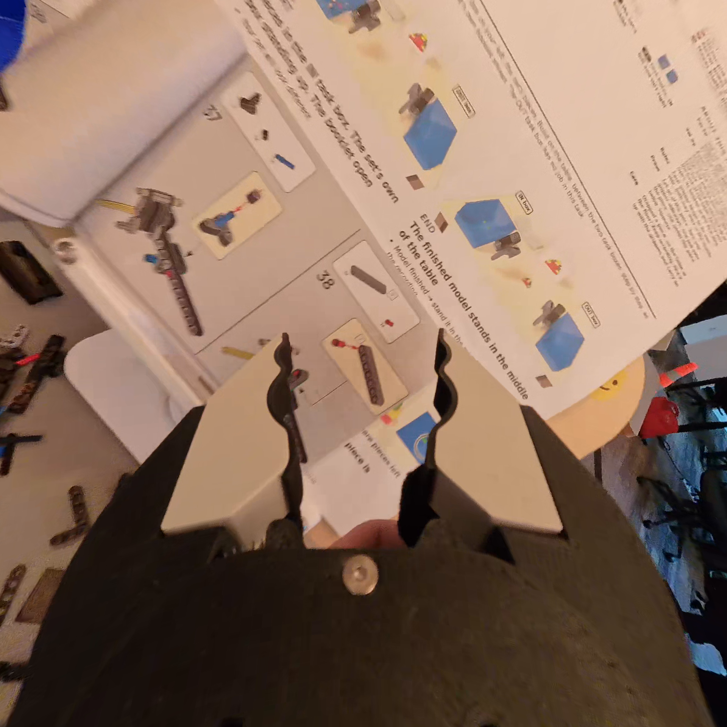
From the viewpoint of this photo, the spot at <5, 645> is 21.5 centimeters away.
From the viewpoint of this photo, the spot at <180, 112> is 14.9 centimeters away.
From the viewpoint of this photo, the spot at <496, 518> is 6.2 centimeters away.
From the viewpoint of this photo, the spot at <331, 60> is 15.2 centimeters away.
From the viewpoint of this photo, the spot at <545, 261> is 16.8 centimeters away.
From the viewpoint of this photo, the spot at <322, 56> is 15.1 centimeters away.
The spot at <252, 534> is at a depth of 6.6 centimeters.
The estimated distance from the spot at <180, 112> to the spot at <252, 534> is 19.2 centimeters.
